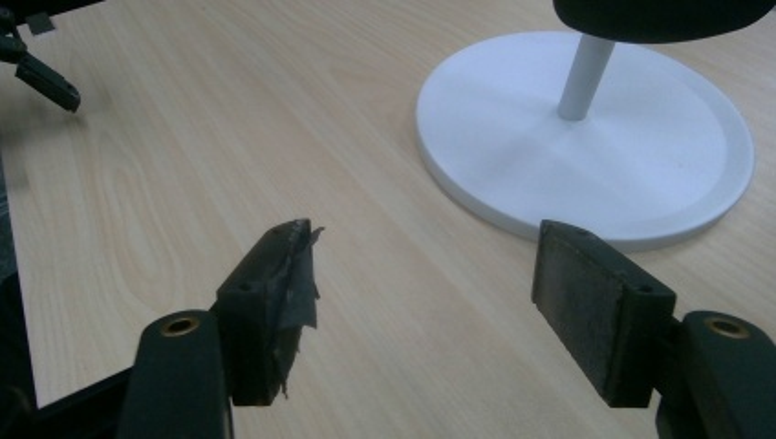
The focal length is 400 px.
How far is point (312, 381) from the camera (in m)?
0.181
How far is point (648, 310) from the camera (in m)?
0.067
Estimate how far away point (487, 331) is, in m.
0.190
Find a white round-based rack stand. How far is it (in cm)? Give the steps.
Pixel: (634, 172)
Endpoints: (417, 117), (753, 162)
Size in the image = sqrt((753 - 417)^2 + (162 - 117)^2) = 339 px
Physical size: about 20.1 cm
Distance = focal length * physical size / size in the image = 400 * 20.1 / 339 = 23.7 cm
